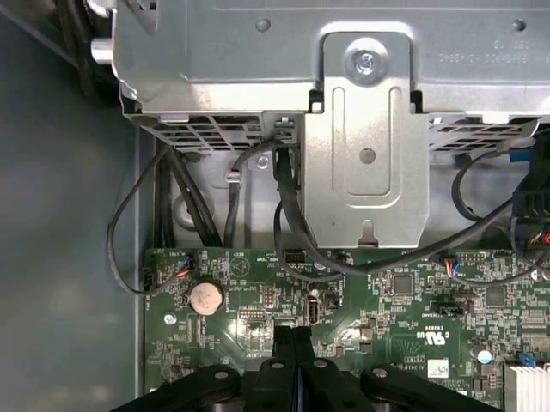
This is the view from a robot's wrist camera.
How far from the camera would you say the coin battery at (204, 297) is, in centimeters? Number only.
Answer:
20.8
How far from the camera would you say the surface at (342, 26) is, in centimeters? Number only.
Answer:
13.2
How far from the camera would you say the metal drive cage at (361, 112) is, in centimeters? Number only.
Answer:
13.2
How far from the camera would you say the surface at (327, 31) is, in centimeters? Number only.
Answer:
13.2
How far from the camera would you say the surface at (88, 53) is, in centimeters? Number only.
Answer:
13.2
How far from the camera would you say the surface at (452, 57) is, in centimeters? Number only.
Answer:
13.2
